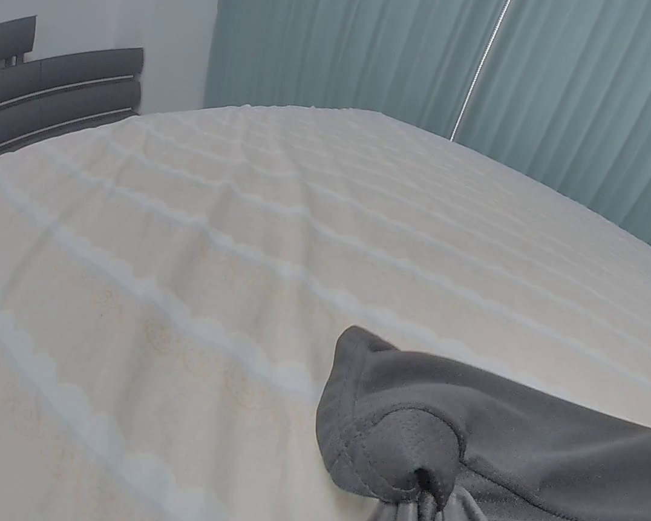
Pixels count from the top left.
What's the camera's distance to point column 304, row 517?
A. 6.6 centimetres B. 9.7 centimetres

B

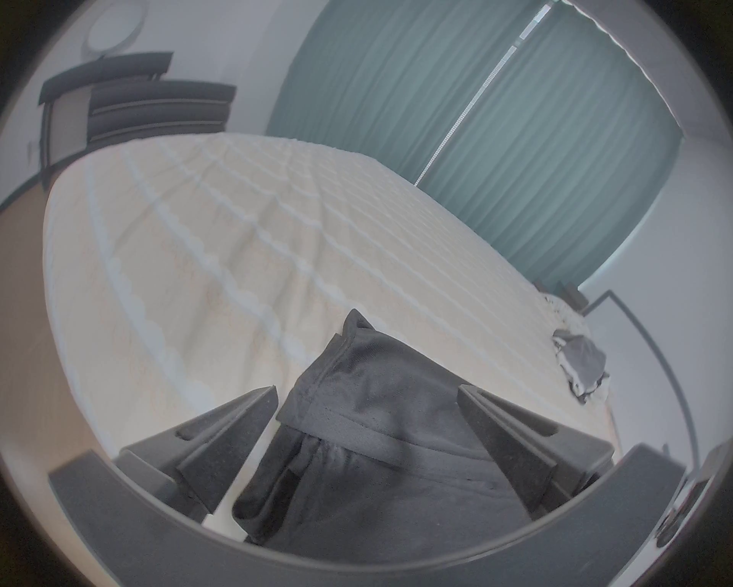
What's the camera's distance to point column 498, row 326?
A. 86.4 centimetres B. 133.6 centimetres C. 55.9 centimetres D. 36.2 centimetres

D

